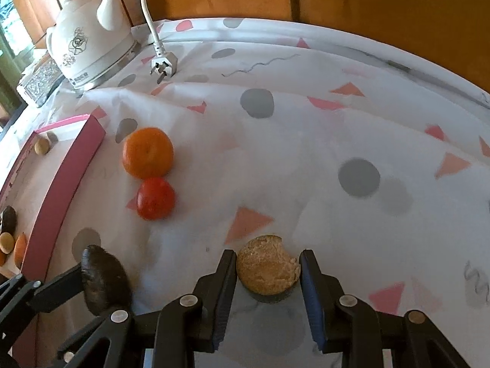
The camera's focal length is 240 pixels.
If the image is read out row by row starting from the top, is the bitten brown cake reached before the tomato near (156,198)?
No.

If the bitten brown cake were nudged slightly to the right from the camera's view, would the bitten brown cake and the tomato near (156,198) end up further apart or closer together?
Further apart.

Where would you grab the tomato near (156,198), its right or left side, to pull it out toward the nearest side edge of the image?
Left.

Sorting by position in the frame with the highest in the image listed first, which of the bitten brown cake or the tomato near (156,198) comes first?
The tomato.

